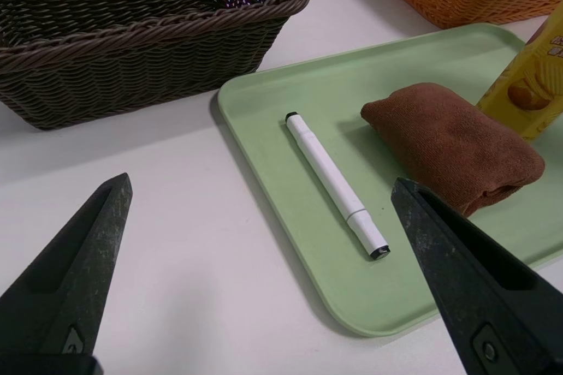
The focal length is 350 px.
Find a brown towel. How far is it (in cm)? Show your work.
Location: (463, 154)
Edge pixels: (384, 99), (515, 191)
Size in pixels = √((515 - 384)² + (191 - 99)²) = 160 px
Real size ≈ 12.6 cm
Depth = focal length × real size / size in pixels = 350 × 12.6 / 160 = 27.6 cm
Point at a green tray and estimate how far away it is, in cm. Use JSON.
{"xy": [375, 295], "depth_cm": 24.7}
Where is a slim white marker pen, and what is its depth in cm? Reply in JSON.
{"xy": [356, 215], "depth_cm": 26.6}
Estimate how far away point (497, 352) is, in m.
0.07
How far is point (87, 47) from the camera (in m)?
0.24
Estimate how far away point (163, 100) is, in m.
0.35
